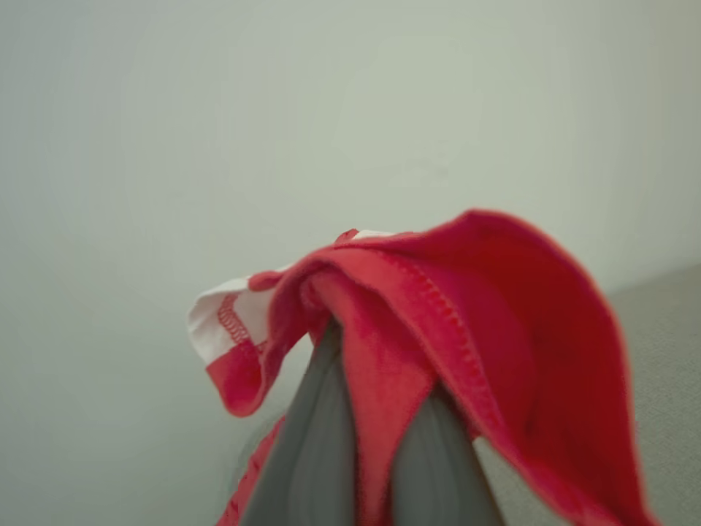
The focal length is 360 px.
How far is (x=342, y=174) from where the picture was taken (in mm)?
436

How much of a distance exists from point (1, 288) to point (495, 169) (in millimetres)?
600

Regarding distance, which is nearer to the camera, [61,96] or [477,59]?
[61,96]

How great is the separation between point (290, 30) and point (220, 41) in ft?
0.231

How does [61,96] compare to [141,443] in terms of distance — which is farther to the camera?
[141,443]

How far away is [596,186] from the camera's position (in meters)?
0.558

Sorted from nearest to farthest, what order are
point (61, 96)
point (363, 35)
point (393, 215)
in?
point (61, 96) → point (363, 35) → point (393, 215)

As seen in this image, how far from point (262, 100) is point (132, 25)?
131 millimetres

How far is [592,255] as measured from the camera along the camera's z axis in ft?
1.941

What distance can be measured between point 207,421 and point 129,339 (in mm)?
159

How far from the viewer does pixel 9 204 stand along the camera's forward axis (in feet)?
1.125

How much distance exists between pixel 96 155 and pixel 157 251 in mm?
111

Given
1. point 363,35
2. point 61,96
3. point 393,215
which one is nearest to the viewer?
point 61,96

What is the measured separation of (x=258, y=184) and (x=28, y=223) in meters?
0.230

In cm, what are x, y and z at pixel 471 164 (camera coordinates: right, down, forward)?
(16.3, -13.3, 48.4)

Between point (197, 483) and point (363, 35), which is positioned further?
point (197, 483)

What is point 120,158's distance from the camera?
359 millimetres

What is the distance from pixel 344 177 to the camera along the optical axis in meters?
0.437

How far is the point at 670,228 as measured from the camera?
2.142ft

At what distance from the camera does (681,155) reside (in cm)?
60.5

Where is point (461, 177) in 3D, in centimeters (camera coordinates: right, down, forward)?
(15.0, -11.6, 48.6)

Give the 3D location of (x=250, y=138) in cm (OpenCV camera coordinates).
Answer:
(-10.8, -13.6, 39.0)

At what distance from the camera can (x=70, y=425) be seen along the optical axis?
441 mm
